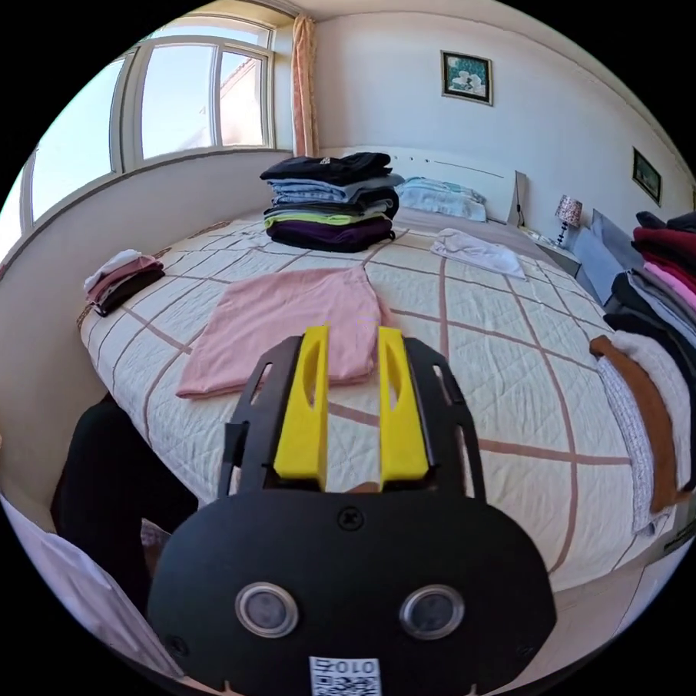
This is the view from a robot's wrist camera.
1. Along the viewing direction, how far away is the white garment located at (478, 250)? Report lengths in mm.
approx. 624 millimeters
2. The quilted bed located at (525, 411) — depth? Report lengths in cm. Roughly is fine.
approx. 20 centimeters
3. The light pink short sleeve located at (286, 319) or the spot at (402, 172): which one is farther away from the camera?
the spot at (402, 172)
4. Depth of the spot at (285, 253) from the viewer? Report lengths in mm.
approx. 586 millimeters
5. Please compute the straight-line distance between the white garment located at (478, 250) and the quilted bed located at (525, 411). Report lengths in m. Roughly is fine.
approx. 0.65 meters
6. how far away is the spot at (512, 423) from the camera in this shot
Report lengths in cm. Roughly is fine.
approx. 19 centimeters
